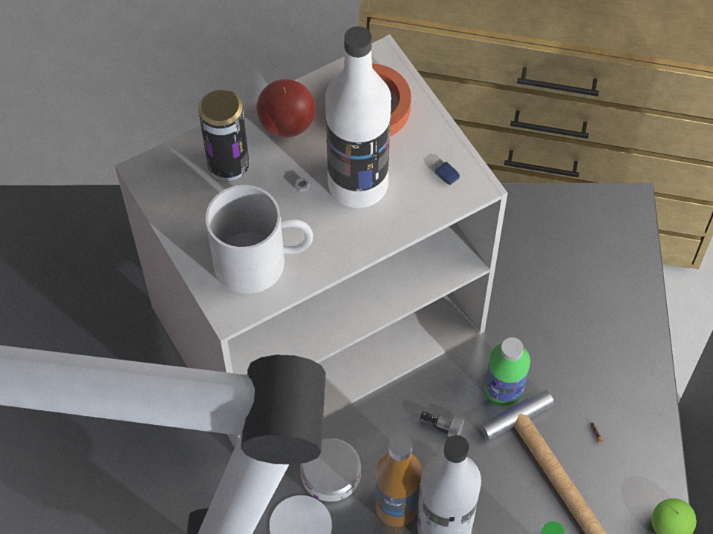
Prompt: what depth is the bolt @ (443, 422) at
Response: 217 centimetres

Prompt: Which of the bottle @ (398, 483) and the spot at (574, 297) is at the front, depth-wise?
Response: the bottle @ (398, 483)

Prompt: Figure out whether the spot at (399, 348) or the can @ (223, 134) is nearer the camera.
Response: the can @ (223, 134)

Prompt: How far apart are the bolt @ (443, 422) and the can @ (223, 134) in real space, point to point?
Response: 59 centimetres

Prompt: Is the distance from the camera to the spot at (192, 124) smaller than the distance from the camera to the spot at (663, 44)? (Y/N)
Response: N

